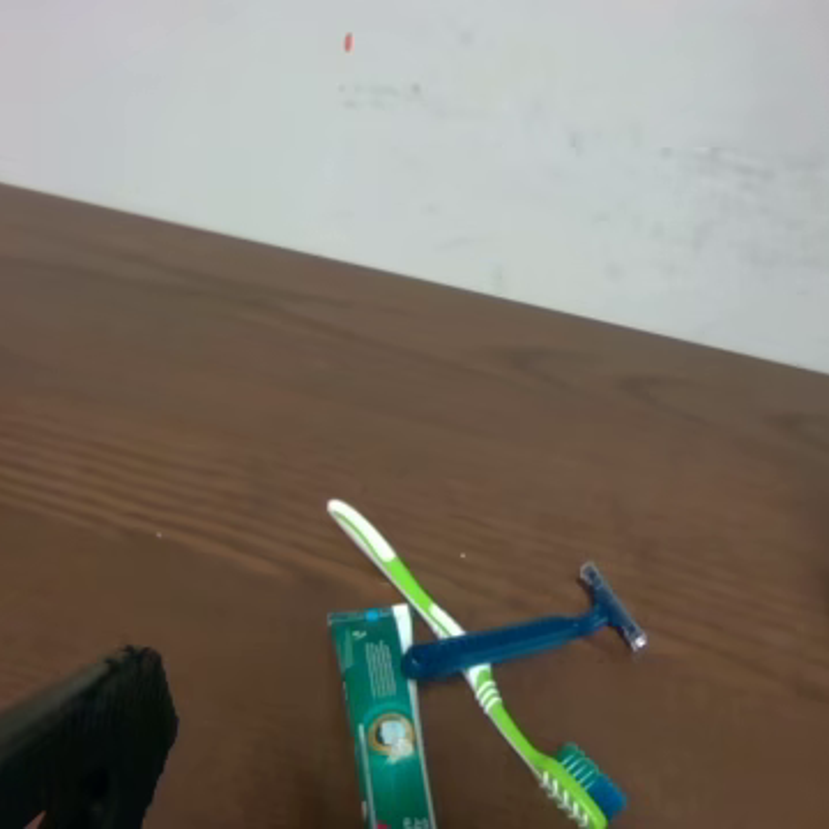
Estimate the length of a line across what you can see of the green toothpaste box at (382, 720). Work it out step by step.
Real size ≈ 2.3 cm
Opposite edges: (351, 725), (417, 716)
Size in pixels = √((417 − 351)² + (725 − 716)²) = 67 px
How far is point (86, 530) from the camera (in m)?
0.323
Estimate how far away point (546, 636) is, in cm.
31.5
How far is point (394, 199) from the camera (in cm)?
59.1
